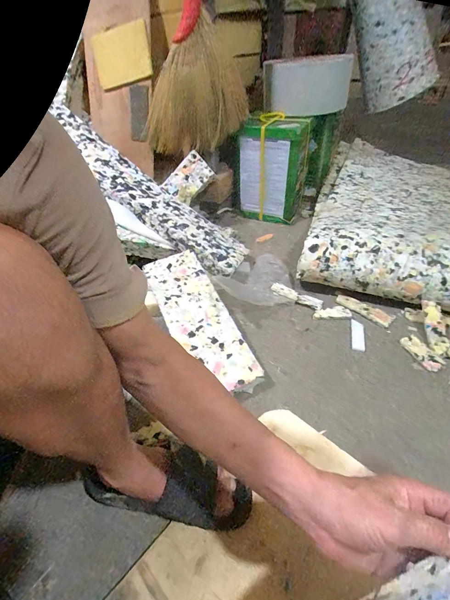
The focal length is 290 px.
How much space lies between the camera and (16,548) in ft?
1.42

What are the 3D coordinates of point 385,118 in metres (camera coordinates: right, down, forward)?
(0.812, -0.919, 1.481)

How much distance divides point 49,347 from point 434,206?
123.5 centimetres

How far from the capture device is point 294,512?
26.3 cm

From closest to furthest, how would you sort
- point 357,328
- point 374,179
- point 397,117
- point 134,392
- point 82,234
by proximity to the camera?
point 82,234 < point 134,392 < point 357,328 < point 374,179 < point 397,117

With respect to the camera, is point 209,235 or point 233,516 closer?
point 233,516

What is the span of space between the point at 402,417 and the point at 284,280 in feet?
1.44

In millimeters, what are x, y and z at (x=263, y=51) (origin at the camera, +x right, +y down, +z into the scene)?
(152, -969, 1139)

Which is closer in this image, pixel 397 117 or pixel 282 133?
pixel 282 133

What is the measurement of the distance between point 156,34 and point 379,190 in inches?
35.53

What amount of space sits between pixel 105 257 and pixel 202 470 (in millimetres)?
373

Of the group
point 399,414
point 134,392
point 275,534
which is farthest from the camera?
point 399,414

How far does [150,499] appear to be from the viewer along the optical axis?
425 millimetres

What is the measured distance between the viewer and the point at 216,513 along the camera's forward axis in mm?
435

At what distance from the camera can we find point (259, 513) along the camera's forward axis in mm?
437

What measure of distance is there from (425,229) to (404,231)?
0.07 m

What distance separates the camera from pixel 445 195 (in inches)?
42.58

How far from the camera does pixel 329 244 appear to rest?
75.9cm

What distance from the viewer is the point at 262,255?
96.2cm

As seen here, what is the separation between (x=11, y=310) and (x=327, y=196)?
1.19m

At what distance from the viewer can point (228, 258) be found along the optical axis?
866 mm

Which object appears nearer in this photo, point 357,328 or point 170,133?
point 357,328

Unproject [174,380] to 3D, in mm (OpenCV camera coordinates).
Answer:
(-57, 90, 329)
